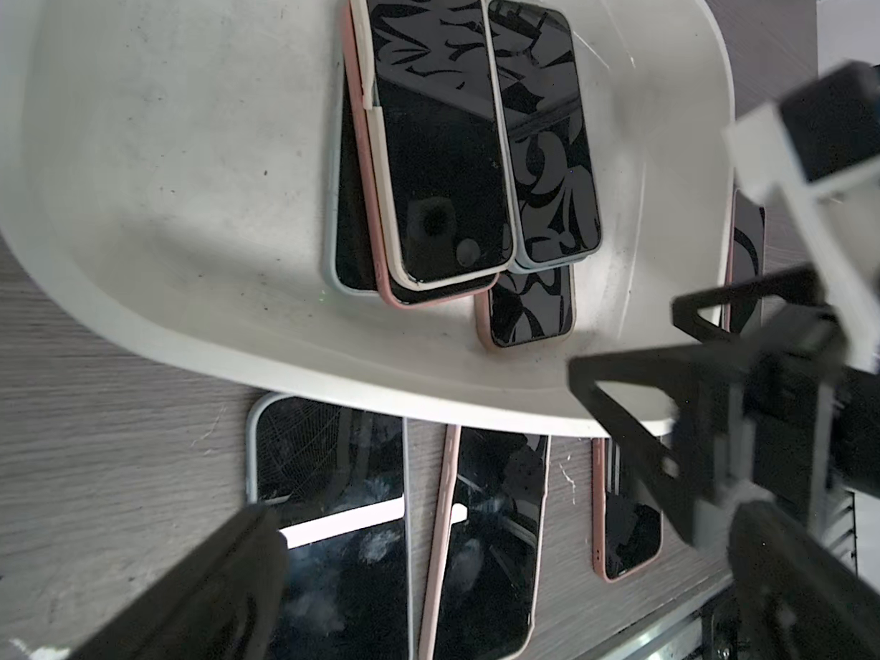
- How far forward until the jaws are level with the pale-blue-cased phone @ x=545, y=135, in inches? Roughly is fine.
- 9 in in the pointing direction.
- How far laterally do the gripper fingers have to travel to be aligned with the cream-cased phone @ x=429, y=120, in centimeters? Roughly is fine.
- I'd say 3 cm left.
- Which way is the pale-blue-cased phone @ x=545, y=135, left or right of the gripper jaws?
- The pale-blue-cased phone @ x=545, y=135? right.
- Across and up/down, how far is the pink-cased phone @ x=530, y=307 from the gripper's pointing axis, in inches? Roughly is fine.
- Move the gripper 1 in right and 3 in down.
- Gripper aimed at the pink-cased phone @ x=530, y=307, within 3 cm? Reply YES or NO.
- NO
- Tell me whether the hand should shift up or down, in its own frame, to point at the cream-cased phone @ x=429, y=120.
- You'd move up.
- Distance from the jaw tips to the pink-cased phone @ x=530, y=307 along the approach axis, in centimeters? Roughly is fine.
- The pink-cased phone @ x=530, y=307: 19 cm.
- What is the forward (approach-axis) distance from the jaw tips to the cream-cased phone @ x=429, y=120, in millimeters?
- 179 mm in the pointing direction.
